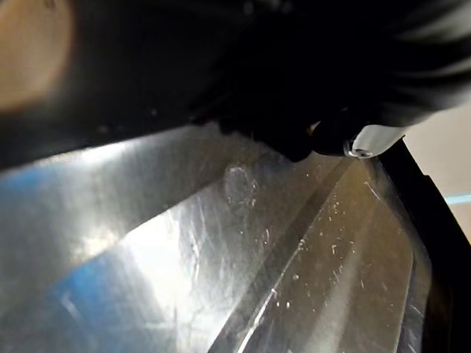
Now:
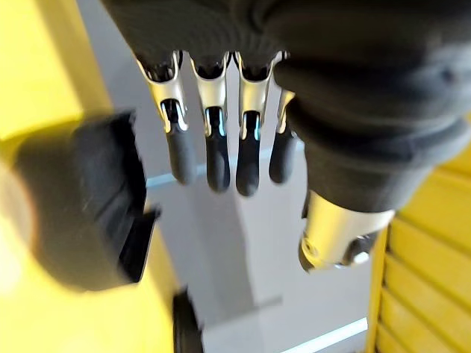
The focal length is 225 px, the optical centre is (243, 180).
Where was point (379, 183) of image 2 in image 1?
on the gripper
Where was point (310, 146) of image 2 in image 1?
on the gripper
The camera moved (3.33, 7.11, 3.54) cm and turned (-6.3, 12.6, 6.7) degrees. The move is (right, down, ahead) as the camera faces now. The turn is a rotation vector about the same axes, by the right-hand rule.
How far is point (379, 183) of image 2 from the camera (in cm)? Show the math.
Same point in image 1: it moves with the camera, so can't triangulate
Depth by eye ~ 6.8 cm
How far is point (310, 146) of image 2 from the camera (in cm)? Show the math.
Same point in image 1: it moves with the camera, so can't triangulate
Depth by eye ~ 7.1 cm
